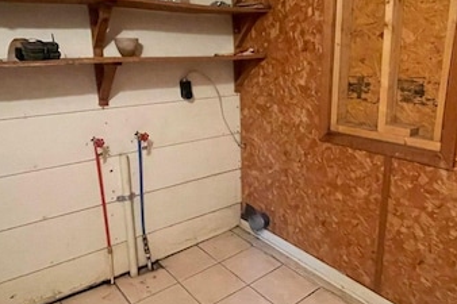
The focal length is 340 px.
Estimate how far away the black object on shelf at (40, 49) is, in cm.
150.2
